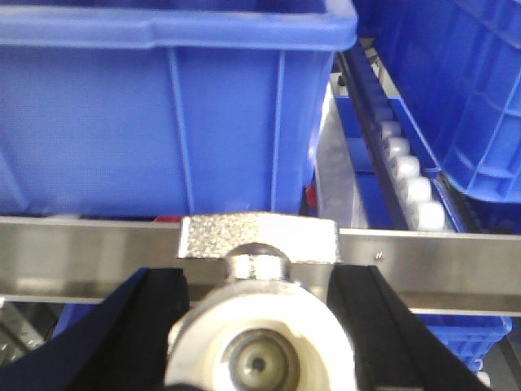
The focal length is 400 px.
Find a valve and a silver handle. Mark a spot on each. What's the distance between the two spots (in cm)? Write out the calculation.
Valve: at (260, 339), depth ≈ 9.4 cm
Silver handle: at (258, 238), depth ≈ 10.0 cm
Gap across the image ≈ 2.2 cm
Depth gap = 10.0 − 9.4 = 0.6 cm
Distance = √(gap across the image² + depth gap²) = √(2.2² + 0.6²) = 2.3 cm
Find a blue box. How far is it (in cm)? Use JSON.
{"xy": [163, 106], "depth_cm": 27.6}
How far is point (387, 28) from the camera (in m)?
0.582
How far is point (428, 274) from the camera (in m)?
0.315
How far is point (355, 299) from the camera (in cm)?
9.7
